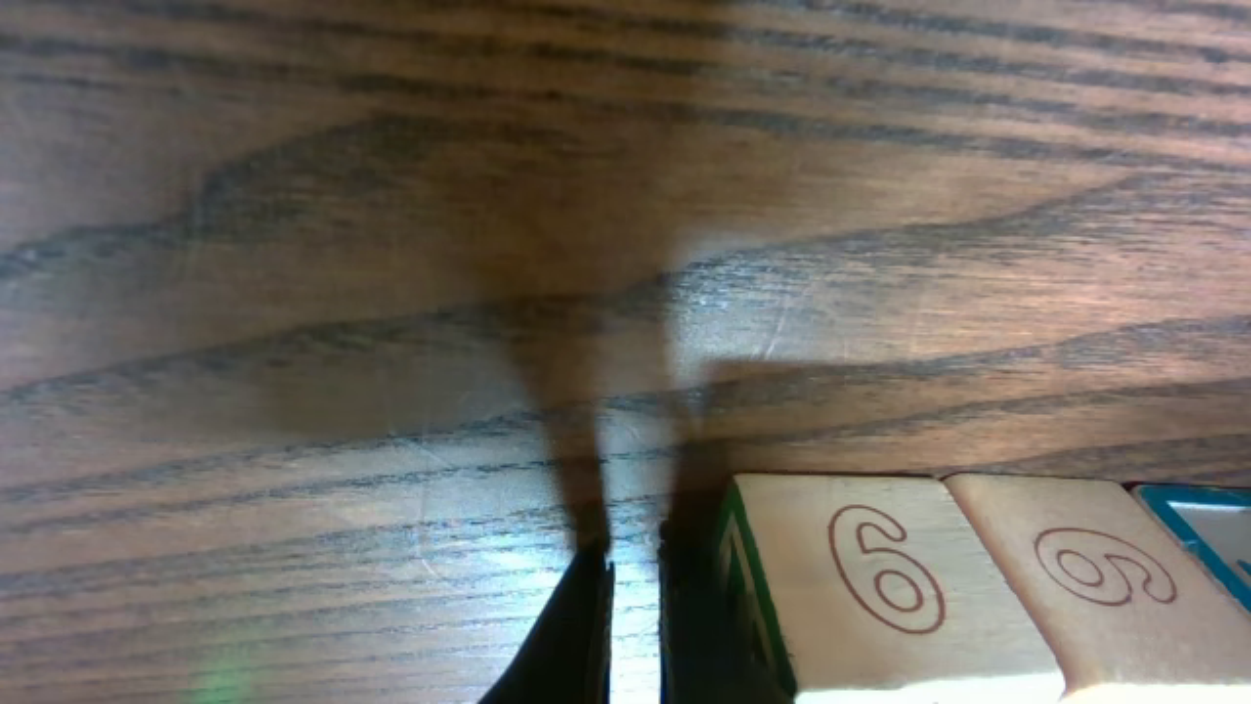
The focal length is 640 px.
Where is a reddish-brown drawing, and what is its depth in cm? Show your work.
Location: (896, 593)
Edge pixels: (844, 506), (922, 633)
Size in the image = sqrt((922 - 844)**2 + (633 - 506)**2) = 149 px
Real size ~ 1.7 cm
Depth = focal length * real size / size in the image = 640 * 1.7 / 149 = 7.3 cm
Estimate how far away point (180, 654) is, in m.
0.10
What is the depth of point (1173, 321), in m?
0.07
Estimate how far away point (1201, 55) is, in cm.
5.7
